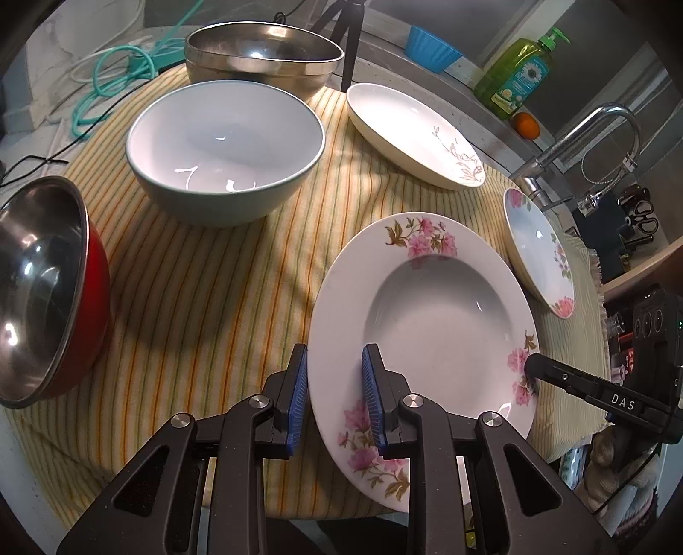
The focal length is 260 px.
Question: Camera distance of the grey-green bowl at x=226, y=150? Round it.
Answer: About 0.15 metres.

Question: Tell me the distance from the viewpoint to the striped cloth at x=204, y=299. Round it.
Answer: About 0.13 metres.

Question: Is the plain cream plate at x=410, y=132 or the point at x=375, y=60 the nearer one?
Answer: The plain cream plate at x=410, y=132.

